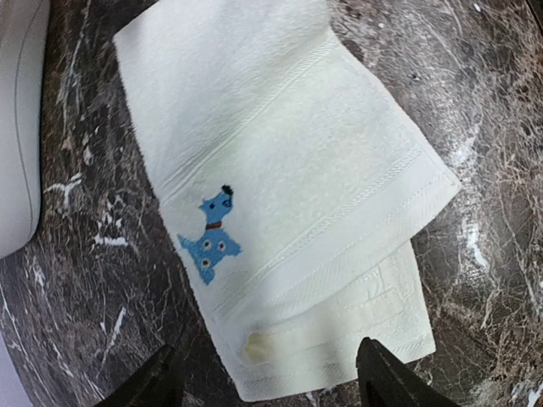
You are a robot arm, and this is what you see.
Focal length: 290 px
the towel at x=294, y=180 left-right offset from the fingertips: right by 12 mm
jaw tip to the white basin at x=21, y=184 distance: 250 mm
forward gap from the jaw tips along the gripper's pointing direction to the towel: 69 mm
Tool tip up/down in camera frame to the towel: up
